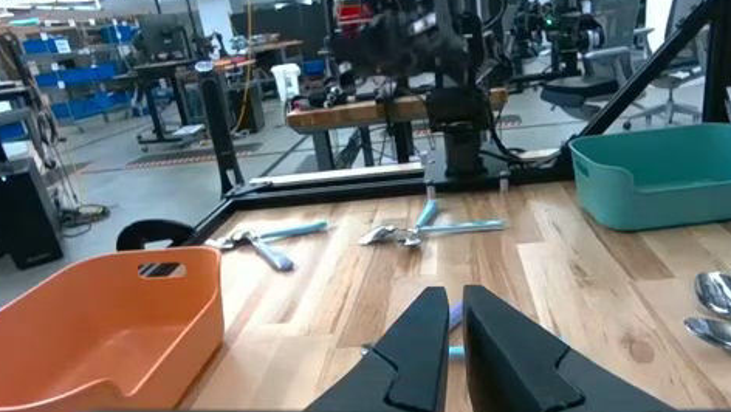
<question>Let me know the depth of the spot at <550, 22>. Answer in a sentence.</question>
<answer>The distance between the lens and the spot at <550, 22> is 172.5 centimeters.</answer>
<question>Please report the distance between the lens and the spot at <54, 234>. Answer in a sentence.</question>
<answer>Measured from the camera, the spot at <54, 234> is 328.7 centimeters away.</answer>
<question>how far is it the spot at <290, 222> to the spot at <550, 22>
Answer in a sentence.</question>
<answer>The vector from the spot at <290, 222> to the spot at <550, 22> has a length of 141.9 centimeters.</answer>
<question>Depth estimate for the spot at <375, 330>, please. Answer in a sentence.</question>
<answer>In this image, the depth of the spot at <375, 330> is roughly 43.3 centimeters.</answer>
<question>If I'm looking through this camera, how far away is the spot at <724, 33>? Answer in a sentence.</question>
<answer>In camera coordinates, the spot at <724, 33> has a depth of 61.5 centimeters.</answer>
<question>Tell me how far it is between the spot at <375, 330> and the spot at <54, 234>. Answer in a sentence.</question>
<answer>The real-world distance between the spot at <375, 330> and the spot at <54, 234> is approximately 344.3 centimeters.</answer>
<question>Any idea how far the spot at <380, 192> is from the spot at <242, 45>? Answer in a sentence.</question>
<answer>The spot at <242, 45> lies at a distance from the spot at <380, 192> of about 484.0 centimeters.</answer>
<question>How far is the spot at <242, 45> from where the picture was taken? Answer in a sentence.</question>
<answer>Looking through the camera, the spot at <242, 45> is about 518.0 centimeters away.</answer>
